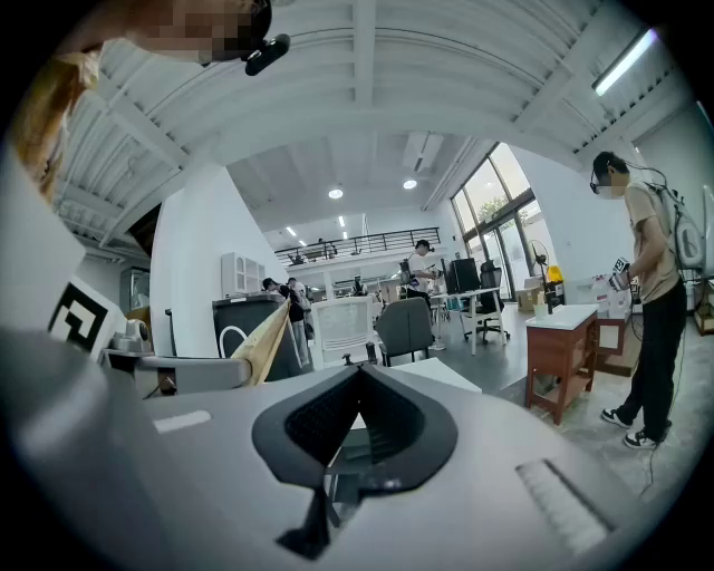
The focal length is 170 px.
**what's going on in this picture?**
it's a fisheye view from a gripper in a bright, high-ceilinged workspace, with several people standing around among desks, chairs and equipment.

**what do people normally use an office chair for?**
sitting on at a desk

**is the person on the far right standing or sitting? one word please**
standing

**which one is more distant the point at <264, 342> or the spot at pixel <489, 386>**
The spot at pixel <489, 386>

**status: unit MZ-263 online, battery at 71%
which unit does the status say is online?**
the unit online is MZ-263.

